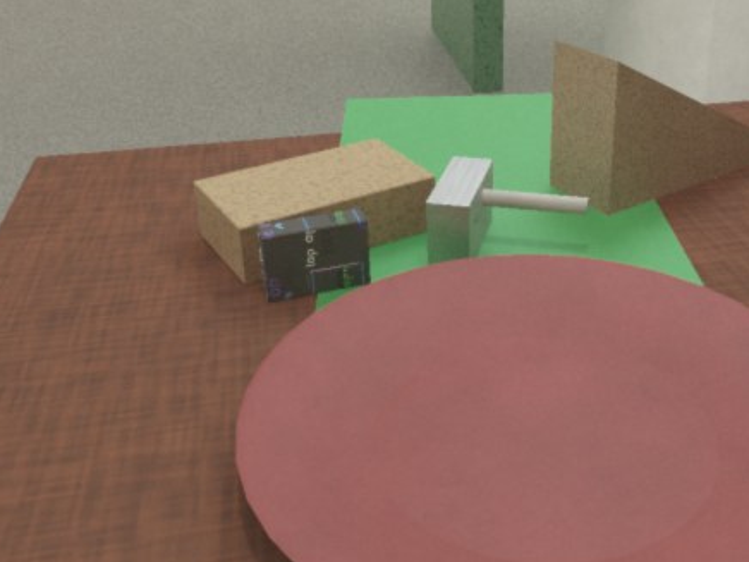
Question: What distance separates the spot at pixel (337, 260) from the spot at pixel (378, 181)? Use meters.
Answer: 0.069

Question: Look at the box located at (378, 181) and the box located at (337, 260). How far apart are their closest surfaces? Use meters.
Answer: 0.009

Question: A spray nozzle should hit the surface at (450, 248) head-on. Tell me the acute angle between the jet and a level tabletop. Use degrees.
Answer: 0

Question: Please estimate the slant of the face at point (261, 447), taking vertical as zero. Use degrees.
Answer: 70

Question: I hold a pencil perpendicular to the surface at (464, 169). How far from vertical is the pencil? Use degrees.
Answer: 0

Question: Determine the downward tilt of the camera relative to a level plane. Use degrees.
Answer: 30

